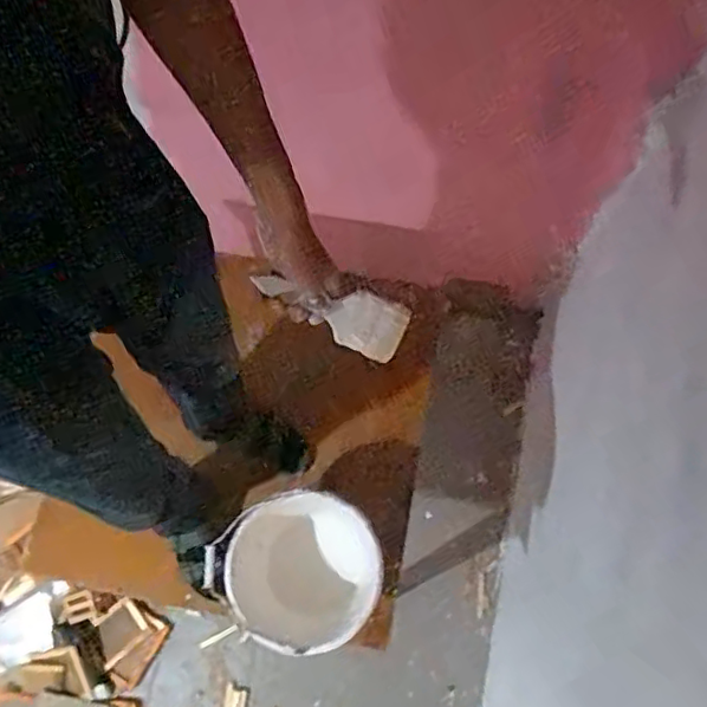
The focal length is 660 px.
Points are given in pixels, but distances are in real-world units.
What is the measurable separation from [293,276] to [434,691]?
5.869ft

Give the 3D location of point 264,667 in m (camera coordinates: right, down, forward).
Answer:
(-0.279, 0.983, 2.064)

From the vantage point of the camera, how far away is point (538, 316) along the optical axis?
82.34 inches

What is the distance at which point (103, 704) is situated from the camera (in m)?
1.938

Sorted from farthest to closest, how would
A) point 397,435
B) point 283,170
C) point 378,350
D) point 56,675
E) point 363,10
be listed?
point 56,675 → point 397,435 → point 363,10 → point 378,350 → point 283,170

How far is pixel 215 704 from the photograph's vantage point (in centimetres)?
200.6

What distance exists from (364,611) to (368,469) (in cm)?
29.4

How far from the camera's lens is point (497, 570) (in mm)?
2002

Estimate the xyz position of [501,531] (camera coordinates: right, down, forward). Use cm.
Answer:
(47.3, 56.7, 210.0)

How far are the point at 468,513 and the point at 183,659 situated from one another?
1007mm

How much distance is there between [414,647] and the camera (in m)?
2.080

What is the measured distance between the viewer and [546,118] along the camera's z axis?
1.074 metres

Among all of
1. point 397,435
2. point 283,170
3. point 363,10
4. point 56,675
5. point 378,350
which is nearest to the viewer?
point 283,170

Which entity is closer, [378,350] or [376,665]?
[378,350]

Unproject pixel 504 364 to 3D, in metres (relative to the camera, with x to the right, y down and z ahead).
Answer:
(0.496, 0.037, 2.170)

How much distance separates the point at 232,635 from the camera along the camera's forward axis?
2.091m

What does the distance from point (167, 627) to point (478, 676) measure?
967mm

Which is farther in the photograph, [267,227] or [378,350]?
[378,350]

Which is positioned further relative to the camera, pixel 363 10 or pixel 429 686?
pixel 429 686

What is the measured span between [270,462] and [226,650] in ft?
3.247

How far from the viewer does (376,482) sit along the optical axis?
1.411 meters

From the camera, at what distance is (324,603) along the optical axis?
1260 millimetres

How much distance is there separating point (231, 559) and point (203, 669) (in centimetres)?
104.7
